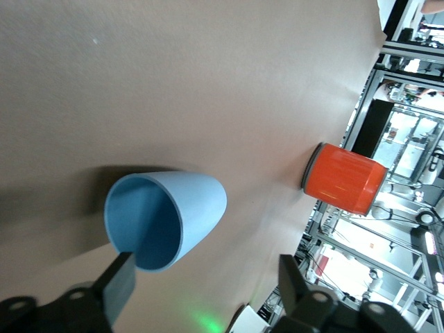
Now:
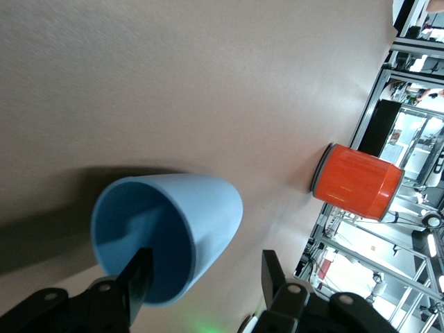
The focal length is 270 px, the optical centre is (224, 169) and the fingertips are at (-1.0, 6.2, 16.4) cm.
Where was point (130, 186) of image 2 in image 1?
[135, 181]
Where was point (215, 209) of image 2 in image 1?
[201, 203]
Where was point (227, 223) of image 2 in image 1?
[210, 214]
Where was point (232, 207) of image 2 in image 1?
[217, 201]
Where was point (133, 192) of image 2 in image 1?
[137, 185]
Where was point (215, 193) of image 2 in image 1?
[202, 189]
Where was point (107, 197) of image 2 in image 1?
[117, 190]
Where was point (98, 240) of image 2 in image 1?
[110, 225]
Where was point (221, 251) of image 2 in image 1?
[204, 239]
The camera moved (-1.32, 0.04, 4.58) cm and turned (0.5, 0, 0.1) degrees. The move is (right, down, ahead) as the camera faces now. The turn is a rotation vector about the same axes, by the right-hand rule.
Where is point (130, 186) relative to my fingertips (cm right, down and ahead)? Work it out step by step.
Match in image 1: (135, 181)
Lens distortion: small
With the camera's turn undone = (135, 181) rotated by (-0.5, 0, -0.1) degrees = (135, 184)
Shift in x = 135 - 130 = 5 px, too small to triangulate
Depth by eye ~ 17.5 cm
Right of the camera = (x - centre x) * depth / focal length = (130 - 224) * 17.5 / 270 = -6.1 cm
Down from the camera = (y - centre y) * depth / focal length = (186 - 169) * 17.5 / 270 = 1.1 cm
From the fingertips = (right, down, depth) - fingertips = (-6.1, 1.1, 17.5) - (-1.0, 6.2, 16.4) = (-5.1, -5.1, 1.1) cm
Is that point where the fingertips would close? no
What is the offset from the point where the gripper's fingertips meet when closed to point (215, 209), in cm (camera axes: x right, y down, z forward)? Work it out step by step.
Match in image 1: (201, 203)
Lens distortion: small
With the camera's turn undone = (201, 203) rotated by (-0.5, 0, -0.1) degrees = (201, 205)
Shift in x = 201 - 215 = -14 px
Pixels from centre = 201 - 224 = -23 px
Depth = (focal length * move right - pixels from centre * move ahead) / shift = (270 * (-1.32) - (-23) * 4.58) / (-14) = (-356.4 - (-105.34)) / (-14) = -251.06 / (-14) = 17.9 cm
Right of the camera = (x - centre x) * depth / focal length = (215 - 224) * 17.9 / 270 = -0.6 cm
Down from the camera = (y - centre y) * depth / focal length = (209 - 169) * 17.9 / 270 = 2.7 cm
From the fingertips = (right, down, depth) - fingertips = (-0.6, 2.7, 17.9) - (-1.0, 6.2, 16.4) = (0.4, -3.5, 1.5) cm
Is that point where the fingertips would close? no
